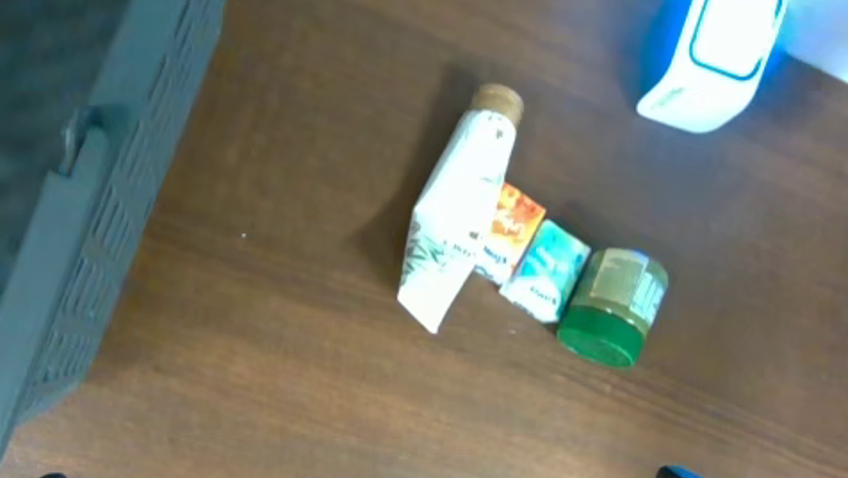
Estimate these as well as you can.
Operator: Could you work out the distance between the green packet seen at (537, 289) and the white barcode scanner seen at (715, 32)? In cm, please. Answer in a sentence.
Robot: Between the green packet seen at (537, 289) and the white barcode scanner seen at (715, 32), the distance is 28.6 centimeters.
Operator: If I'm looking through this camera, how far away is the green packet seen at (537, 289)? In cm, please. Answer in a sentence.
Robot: The green packet seen at (537, 289) is at a depth of 48.8 centimeters.
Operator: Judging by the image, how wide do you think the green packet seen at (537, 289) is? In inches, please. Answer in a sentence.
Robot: A gripper closing on the green packet seen at (537, 289) needs an opening of about 2.0 inches.
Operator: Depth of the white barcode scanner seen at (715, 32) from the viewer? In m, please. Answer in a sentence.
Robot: The white barcode scanner seen at (715, 32) appears at a camera distance of 0.512 meters.
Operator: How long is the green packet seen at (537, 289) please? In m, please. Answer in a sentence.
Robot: The estimated length of the green packet seen at (537, 289) is 0.077 meters.
